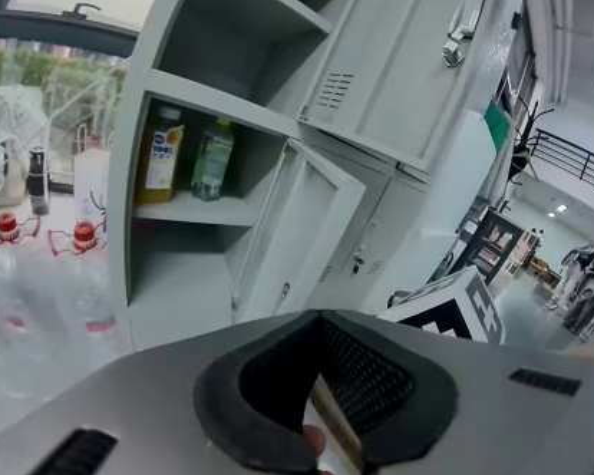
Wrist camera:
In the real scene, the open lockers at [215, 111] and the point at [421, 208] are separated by 77.4 centimetres, point to point.
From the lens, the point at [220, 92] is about 26.4 centimetres away.
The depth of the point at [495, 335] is 10.4 centimetres.
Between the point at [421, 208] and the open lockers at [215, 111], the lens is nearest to the open lockers at [215, 111].
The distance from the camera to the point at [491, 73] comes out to 61.6 centimetres.
